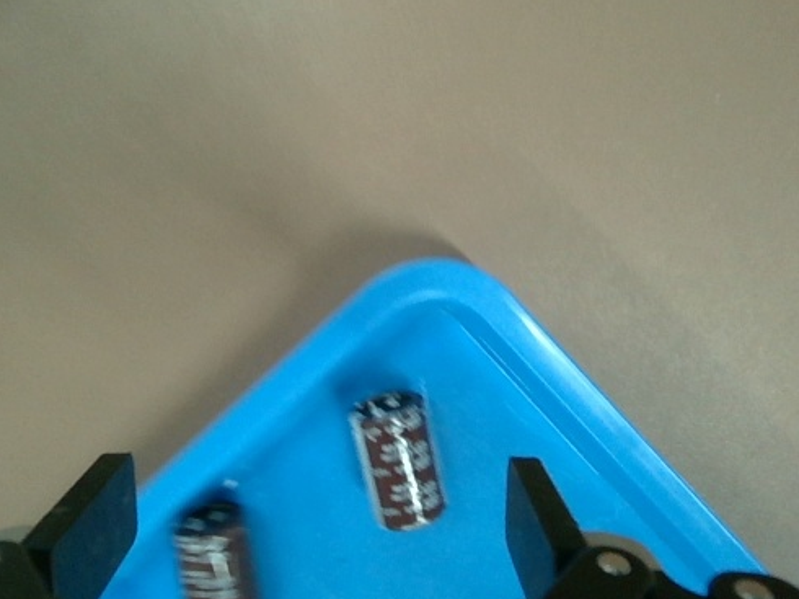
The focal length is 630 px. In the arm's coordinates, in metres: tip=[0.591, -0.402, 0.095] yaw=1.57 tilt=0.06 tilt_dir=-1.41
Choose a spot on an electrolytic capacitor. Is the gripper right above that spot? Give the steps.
Electrolytic capacitor: pixel (390, 423)
Going straight down, the gripper lands at: (350, 378)
Gap right in the image ~ 0.016 m
Gap up in the image ~ -0.008 m
Image right, in the arm's axes = (cos(yaw), sin(yaw)) = (cos(1.57), sin(1.57)) = (0.001, 1.000)
Image up, in the arm's axes = (-sin(yaw), cos(yaw)) = (-1.000, 0.001)
Move = gap right * image right + gap up * image up = 0.016 * (0.001, 1.000) + (-0.008) * (-1.000, 0.001) = (0.008, 0.016) m
New position = tip + move = (0.591, -0.402) + (0.008, 0.016) = (0.599, -0.386) m
Distance to move = sqrt(0.008**2 + 0.016**2) = 0.018 m
Lined up (within 0.02 m)? 0.018 < 0.02, so yes
